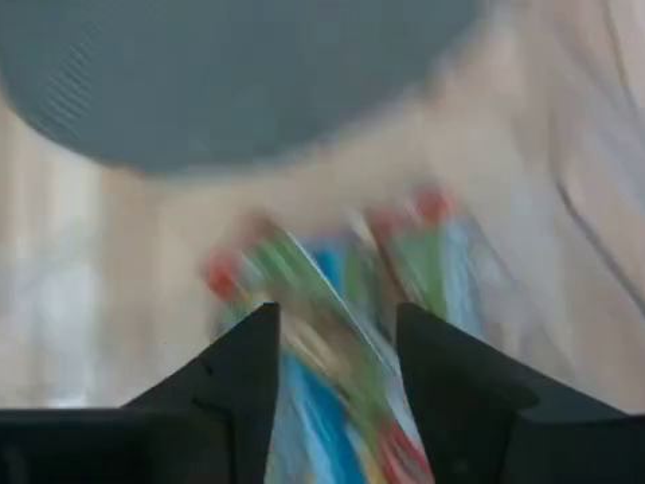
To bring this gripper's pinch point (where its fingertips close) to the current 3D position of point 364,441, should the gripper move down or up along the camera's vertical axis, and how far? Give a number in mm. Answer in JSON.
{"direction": "down", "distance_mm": 67}

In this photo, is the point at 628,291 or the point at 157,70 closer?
the point at 628,291

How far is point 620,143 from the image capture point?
0.183 m

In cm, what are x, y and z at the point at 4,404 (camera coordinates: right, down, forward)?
(-18.4, 9.4, 24.0)

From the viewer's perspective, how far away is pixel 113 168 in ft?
0.799

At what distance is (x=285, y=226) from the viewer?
0.212 meters

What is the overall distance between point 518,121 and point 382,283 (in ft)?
0.300

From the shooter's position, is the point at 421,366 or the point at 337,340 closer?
the point at 421,366

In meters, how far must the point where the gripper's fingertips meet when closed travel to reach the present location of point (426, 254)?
0.094

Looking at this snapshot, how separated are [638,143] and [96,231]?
26.5 cm

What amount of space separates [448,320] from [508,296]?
0.086 feet

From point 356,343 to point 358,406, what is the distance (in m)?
0.027

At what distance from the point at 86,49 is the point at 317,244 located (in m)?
0.195

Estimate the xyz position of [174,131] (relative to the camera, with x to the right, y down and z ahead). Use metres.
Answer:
(-0.082, -0.061, 0.236)

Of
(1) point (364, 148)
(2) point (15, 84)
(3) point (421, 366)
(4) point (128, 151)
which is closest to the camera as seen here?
(3) point (421, 366)

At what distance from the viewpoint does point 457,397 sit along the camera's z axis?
0.075 metres

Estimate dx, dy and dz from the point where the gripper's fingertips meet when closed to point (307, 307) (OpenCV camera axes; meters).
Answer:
(-0.011, 0.011, 0.090)

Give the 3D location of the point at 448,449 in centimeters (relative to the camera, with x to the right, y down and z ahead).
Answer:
(2.2, 3.7, 7.9)

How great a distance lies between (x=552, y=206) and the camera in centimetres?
18.6

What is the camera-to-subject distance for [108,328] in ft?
0.752

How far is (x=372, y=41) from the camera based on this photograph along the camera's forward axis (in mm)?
214

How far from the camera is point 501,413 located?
62 millimetres

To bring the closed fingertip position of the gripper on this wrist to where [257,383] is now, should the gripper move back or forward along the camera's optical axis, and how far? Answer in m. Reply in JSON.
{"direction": "back", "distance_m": 0.034}

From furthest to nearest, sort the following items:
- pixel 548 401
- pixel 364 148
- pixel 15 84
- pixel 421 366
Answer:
pixel 15 84
pixel 364 148
pixel 421 366
pixel 548 401

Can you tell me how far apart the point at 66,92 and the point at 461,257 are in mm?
249

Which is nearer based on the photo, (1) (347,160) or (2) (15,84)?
(1) (347,160)

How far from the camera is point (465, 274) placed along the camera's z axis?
0.620 feet
